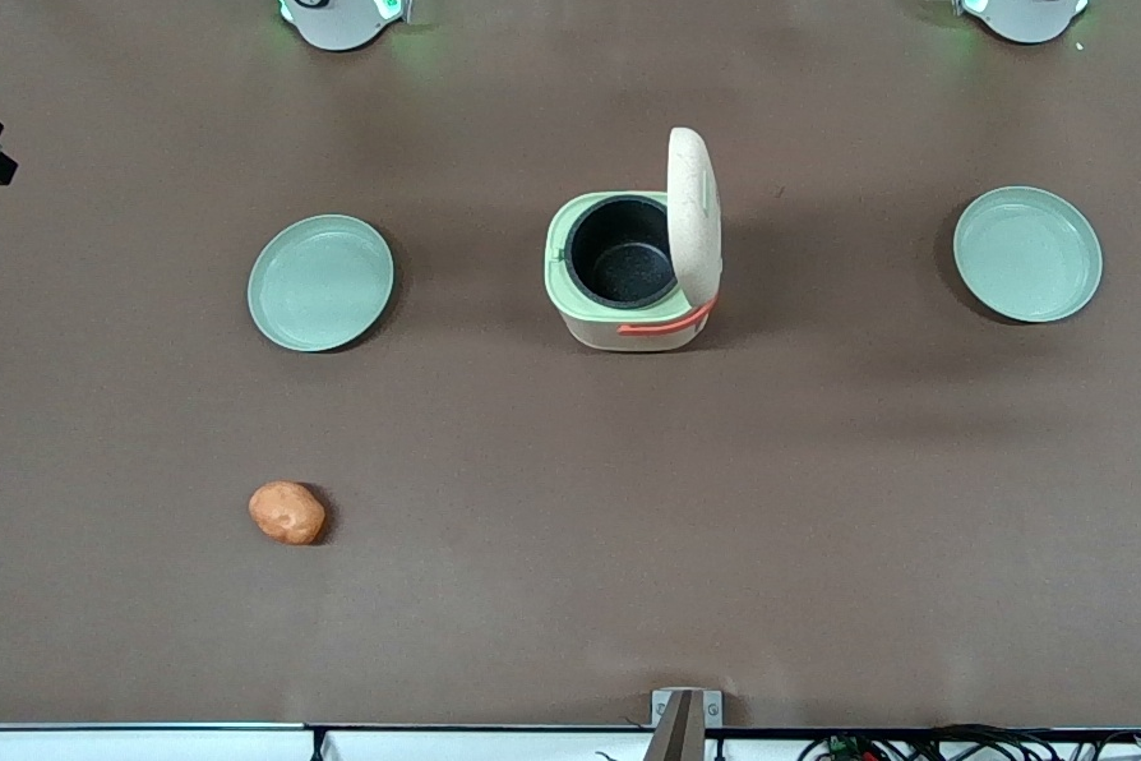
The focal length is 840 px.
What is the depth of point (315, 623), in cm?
100.2
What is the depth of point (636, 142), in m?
1.231
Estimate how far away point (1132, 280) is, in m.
1.142
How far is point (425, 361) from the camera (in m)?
1.123
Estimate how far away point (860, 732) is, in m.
0.954
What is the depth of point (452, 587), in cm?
101.8
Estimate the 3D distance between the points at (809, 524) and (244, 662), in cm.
69.0
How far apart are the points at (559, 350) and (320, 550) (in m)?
0.380
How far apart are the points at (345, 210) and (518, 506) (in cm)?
49.0
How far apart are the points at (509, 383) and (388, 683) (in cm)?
37.9
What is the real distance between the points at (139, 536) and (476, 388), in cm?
44.5
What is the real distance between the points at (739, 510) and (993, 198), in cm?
55.2
